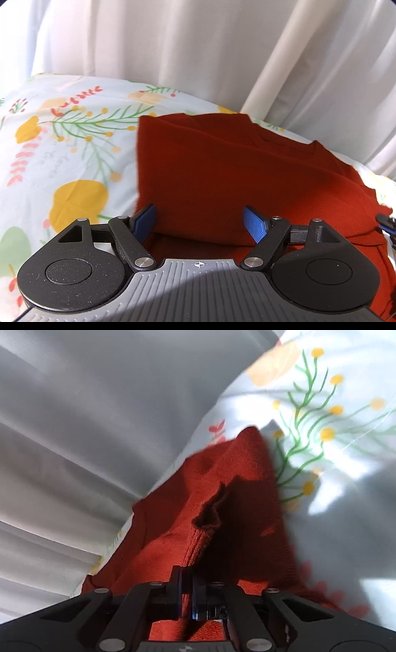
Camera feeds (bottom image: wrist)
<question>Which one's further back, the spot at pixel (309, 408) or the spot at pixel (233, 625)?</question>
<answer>the spot at pixel (309, 408)</answer>
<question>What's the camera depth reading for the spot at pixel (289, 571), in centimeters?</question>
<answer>14.1 centimetres</answer>
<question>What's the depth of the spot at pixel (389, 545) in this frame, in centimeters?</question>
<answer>10.2 centimetres</answer>
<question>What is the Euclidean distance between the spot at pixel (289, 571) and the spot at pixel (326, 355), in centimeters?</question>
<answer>19.3 centimetres</answer>
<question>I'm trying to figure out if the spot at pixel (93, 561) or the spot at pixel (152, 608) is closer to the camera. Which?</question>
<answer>the spot at pixel (152, 608)</answer>
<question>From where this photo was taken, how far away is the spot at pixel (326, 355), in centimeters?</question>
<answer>18.4 centimetres</answer>
